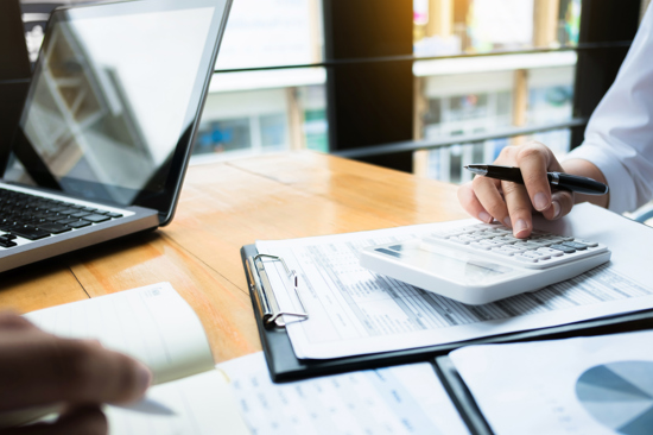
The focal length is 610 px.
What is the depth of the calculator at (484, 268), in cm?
42.0
